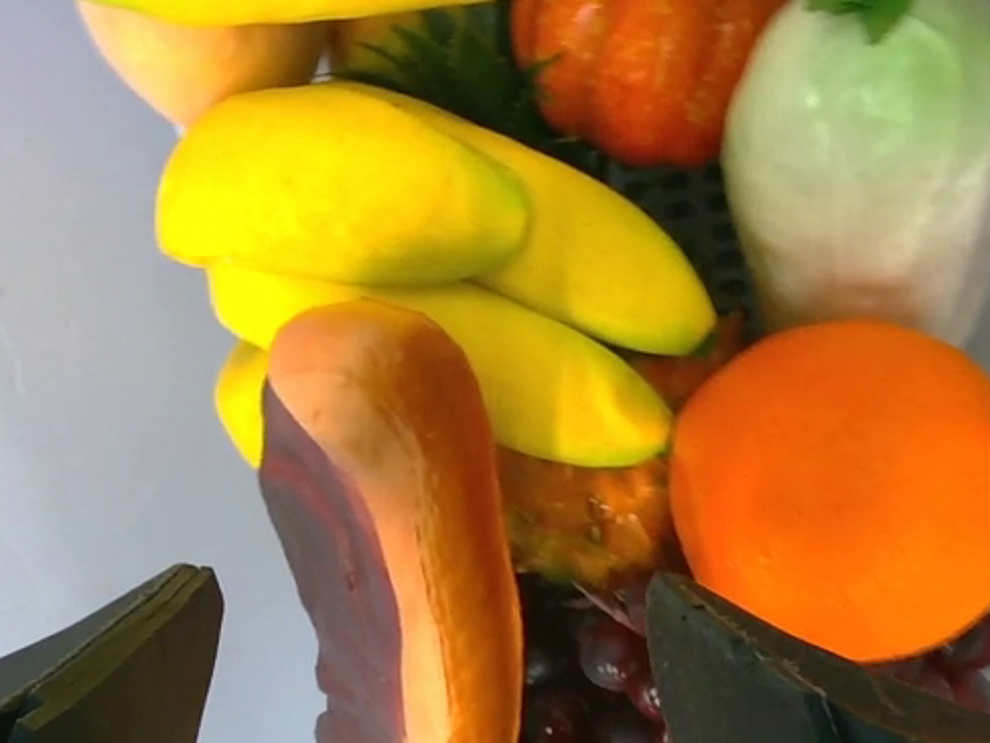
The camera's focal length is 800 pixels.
(1) By how much, and which way, is the orange at column 855, row 463 off to the side of the gripper in metres? A rough figure will do. Return JSON. Positive means right.
Solution: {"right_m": 0.08}
(2) State the lateral offset of the food at column 313, row 179 with respect to the gripper tips. Use metres. A rough figure will do. Return JSON. Use signs: + is right.
Solution: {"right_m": -0.03}
(3) How far ahead of your fingertips is the orange at column 855, row 463, counting only the way the gripper faces in metres? A rough figure will do. Return JSON.
Solution: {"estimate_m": 0.02}
(4) Along the viewing direction, how far away is the food at column 313, row 179 in metres? A rough figure will do. Return JSON.
Solution: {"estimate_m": 0.18}
